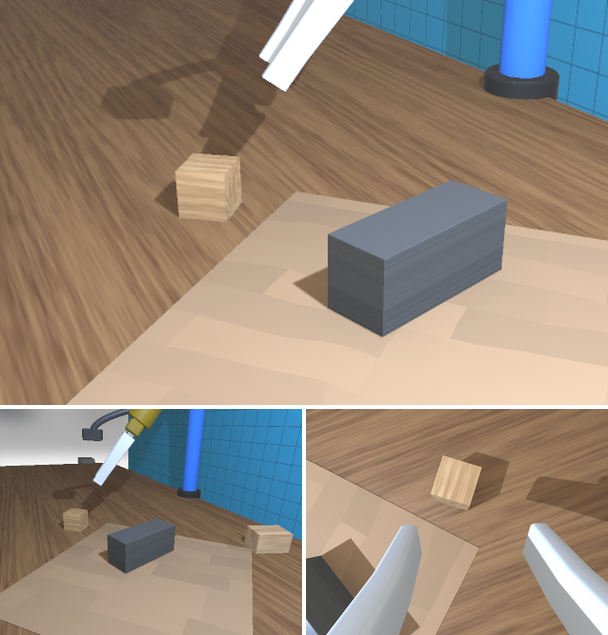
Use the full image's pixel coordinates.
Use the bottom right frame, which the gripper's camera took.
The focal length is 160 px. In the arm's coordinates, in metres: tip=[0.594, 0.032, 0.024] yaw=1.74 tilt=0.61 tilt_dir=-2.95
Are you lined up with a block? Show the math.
Block: at (455, 482)
Going straight down, the gripper lands at: (464, 533)
Gap right in the image: about -0.010 m
Gap up in the image: about 0.054 m
Image right, in the arm's axes = (cos(yaw), sin(yaw)) = (cos(1.74), sin(1.74)) = (-0.168, 0.986)
Image up, in the arm's axes = (-sin(yaw), cos(yaw)) = (-0.986, -0.168)
Move = gap right * image right + gap up * image up = -0.010 * (-0.168, 0.986) + 0.054 * (-0.986, -0.168) = (-0.052, -0.019) m
Target = tip + move = (0.594, 0.032) + (-0.052, -0.019) = (0.542, 0.013) m
Length of the move = sqrt((-0.052)^2 + (-0.019)^2) = 0.055 m
Lined up (within 0.02 m)? 0.055 >= 0.02, so no
